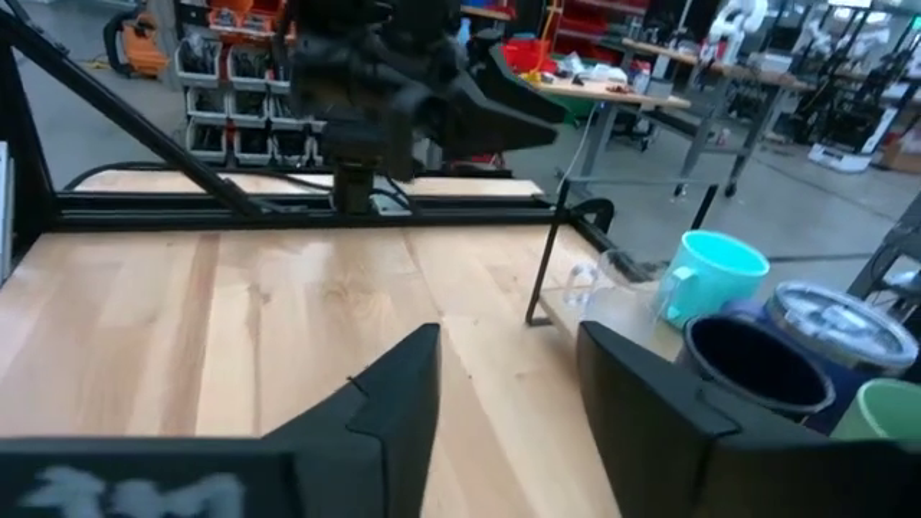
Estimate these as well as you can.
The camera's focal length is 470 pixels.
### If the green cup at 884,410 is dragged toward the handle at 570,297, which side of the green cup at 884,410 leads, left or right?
left

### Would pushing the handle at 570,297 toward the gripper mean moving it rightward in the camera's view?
no

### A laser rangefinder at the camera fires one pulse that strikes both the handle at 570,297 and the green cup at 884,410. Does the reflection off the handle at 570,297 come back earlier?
no

